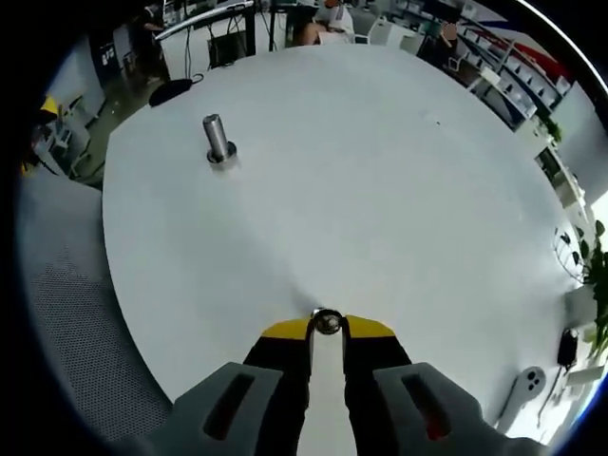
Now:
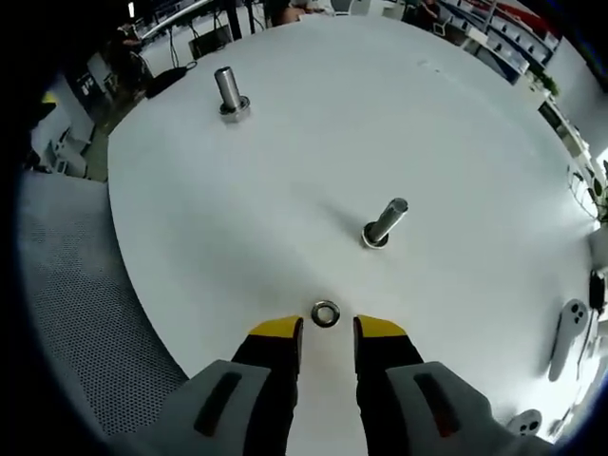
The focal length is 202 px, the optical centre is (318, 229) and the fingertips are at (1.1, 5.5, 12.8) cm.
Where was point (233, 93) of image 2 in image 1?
[221, 142]
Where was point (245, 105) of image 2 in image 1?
[232, 154]
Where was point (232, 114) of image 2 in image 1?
[218, 163]
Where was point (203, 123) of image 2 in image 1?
[191, 165]
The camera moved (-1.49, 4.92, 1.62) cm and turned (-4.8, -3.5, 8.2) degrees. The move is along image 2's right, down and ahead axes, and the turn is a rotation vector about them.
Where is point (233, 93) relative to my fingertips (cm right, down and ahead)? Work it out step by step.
Match in image 1: (221, 142)
Lens distortion: too large to triangulate
Depth ~ 15.7 cm
Right of the camera ~ -8.7 cm
Down from the camera ~ -13.8 cm
Offset = (right, down, depth) - fingertips = (-8.7, -13.8, 15.7) - (1.1, 5.5, 12.8) = (-9.8, -19.3, 2.9) cm
If I closed now, would that point be between the fingertips? no
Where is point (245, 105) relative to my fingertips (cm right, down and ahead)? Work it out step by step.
Match in image 1: (232, 154)
Lens distortion: too large to triangulate
Depth ~ 17.6 cm
Right of the camera ~ -7.8 cm
Down from the camera ~ -13.2 cm
Offset = (right, down, depth) - fingertips = (-7.8, -13.2, 17.6) - (1.1, 5.5, 12.8) = (-8.9, -18.7, 4.8) cm
If I closed now, would that point be between the fingertips? no
